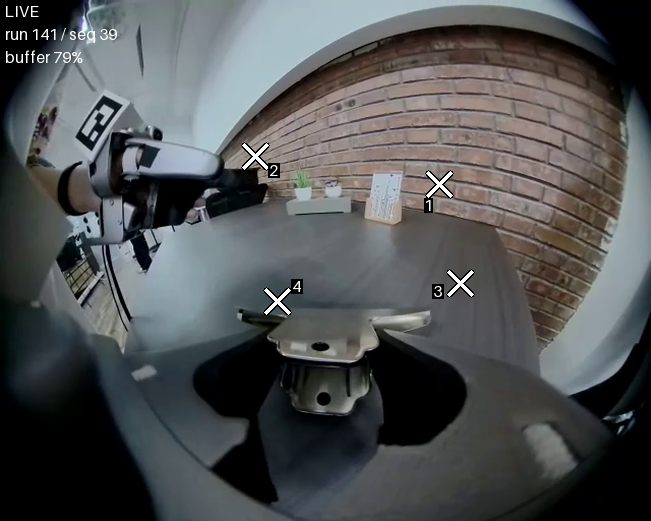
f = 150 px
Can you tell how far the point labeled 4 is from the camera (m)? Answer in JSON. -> {"answer_m": 0.189}
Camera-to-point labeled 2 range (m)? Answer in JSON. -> {"answer_m": 1.112}
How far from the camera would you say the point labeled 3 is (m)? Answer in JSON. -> {"answer_m": 0.179}
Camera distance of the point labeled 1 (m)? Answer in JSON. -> {"answer_m": 0.424}
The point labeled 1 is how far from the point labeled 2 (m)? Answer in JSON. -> {"answer_m": 1.344}
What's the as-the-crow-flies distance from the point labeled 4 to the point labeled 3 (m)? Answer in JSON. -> {"answer_m": 0.258}
